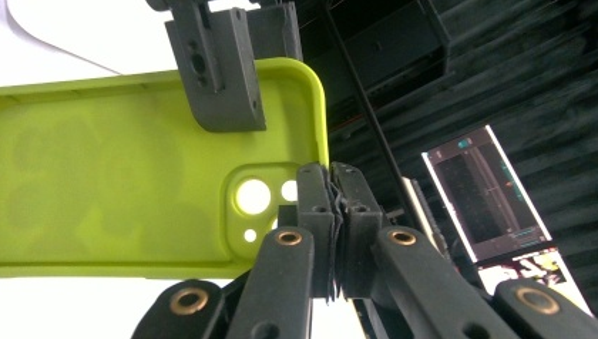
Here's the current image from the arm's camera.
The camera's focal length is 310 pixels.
How far from the camera would you say point 242,138 is in m? Roughly is fine.
Answer: 0.10 m
Which lies at the greater depth: the green phone case located at 126,191 or point 540,73?
Answer: point 540,73
Which of point 264,178 and point 419,26 is the camera farther from?
Answer: point 419,26
Ranking point 247,171 and point 474,60 by distance from the camera, which comes out farther?
Answer: point 474,60
